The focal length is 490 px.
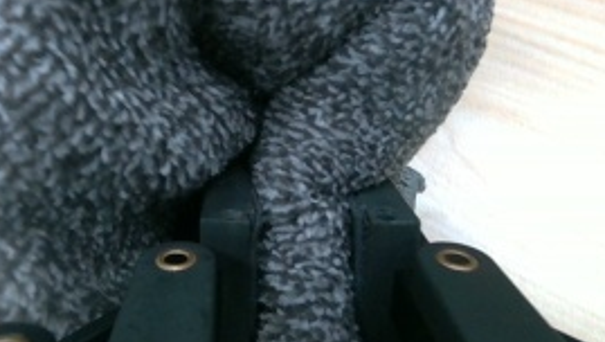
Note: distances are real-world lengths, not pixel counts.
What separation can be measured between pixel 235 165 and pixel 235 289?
2.4 centimetres

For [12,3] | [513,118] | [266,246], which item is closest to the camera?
[12,3]

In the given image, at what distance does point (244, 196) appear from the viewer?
80 mm

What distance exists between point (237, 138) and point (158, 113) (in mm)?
16

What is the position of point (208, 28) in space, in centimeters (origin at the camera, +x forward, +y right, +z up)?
(7.6, -1.5, 2.3)

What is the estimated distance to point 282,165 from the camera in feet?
0.27

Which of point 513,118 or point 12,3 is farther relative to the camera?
point 513,118

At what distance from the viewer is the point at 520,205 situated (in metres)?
0.17

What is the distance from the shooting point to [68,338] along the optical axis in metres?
0.06

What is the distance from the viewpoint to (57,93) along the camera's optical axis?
0.07m

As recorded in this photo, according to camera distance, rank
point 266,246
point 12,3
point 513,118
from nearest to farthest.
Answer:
point 12,3, point 266,246, point 513,118

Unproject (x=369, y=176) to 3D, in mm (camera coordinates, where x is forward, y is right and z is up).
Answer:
(86, 11, -1)

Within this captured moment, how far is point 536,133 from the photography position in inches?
6.89

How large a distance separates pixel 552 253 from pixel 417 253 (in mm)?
104

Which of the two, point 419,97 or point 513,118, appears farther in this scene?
point 513,118

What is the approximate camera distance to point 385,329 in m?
0.08

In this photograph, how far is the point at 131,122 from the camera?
7.2cm

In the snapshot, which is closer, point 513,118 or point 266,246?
point 266,246

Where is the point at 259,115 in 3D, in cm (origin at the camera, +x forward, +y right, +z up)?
(8.8, -0.8, 1.0)

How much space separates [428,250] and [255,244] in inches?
1.03

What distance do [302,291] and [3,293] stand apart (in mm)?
46

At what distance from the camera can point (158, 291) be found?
0.203ft

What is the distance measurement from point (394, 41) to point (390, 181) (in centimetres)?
2.5
